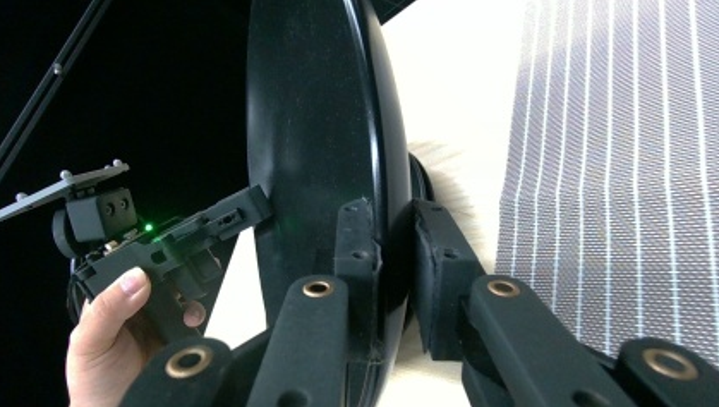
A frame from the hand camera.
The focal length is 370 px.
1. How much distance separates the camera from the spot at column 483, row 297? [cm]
about 6.7 centimetres
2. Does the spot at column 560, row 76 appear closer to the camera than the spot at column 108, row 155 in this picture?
yes
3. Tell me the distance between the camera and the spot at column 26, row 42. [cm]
about 101.8 centimetres
